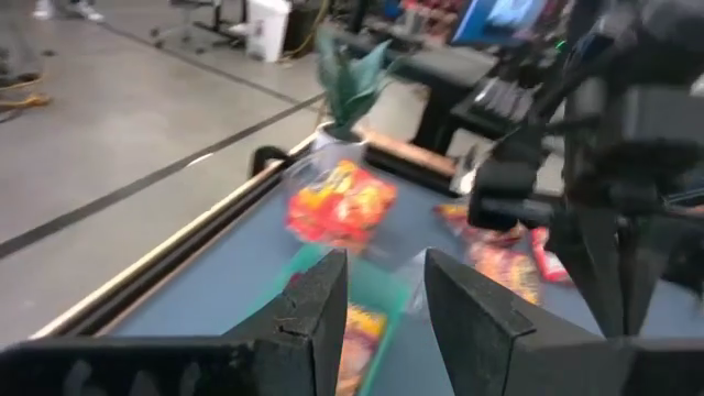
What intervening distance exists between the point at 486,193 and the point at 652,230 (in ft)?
0.323

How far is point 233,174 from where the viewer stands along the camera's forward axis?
2030 millimetres

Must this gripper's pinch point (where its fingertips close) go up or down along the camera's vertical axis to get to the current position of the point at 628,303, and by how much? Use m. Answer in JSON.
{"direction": "down", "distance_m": 0.038}

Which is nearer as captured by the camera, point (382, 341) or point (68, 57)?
point (382, 341)

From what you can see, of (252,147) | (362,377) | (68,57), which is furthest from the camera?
(68,57)

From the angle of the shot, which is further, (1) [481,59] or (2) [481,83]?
(1) [481,59]

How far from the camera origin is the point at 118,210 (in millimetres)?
1605

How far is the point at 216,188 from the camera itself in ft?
6.184

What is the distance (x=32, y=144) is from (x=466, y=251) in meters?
2.261

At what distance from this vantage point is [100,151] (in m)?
1.912

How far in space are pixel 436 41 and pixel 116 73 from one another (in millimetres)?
2595

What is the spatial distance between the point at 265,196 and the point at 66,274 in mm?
1213

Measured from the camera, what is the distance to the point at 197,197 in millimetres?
1802

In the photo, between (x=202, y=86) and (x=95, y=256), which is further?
(x=202, y=86)

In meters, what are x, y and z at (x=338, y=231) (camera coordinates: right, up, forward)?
(-0.022, -0.039, 0.458)

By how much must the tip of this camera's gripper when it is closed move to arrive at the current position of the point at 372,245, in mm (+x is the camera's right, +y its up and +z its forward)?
(15, -47, 417)

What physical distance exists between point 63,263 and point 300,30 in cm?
328.7

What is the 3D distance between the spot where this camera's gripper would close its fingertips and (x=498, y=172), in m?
0.163

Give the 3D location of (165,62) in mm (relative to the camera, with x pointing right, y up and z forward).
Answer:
(-1686, 1238, 3142)

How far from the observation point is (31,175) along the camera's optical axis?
164.4 centimetres

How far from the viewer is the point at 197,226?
45.5 cm

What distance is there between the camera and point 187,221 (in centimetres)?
164.7

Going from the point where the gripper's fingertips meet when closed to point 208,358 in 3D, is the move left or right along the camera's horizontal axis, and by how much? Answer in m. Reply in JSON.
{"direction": "left", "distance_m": 0.025}

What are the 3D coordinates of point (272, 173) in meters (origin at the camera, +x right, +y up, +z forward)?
(-0.140, 0.047, 0.603)

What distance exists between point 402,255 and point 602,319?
1.093ft

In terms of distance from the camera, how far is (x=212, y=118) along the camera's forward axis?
8.269 ft

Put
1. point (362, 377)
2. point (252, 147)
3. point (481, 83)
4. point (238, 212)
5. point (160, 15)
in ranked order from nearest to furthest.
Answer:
1. point (362, 377)
2. point (238, 212)
3. point (481, 83)
4. point (252, 147)
5. point (160, 15)
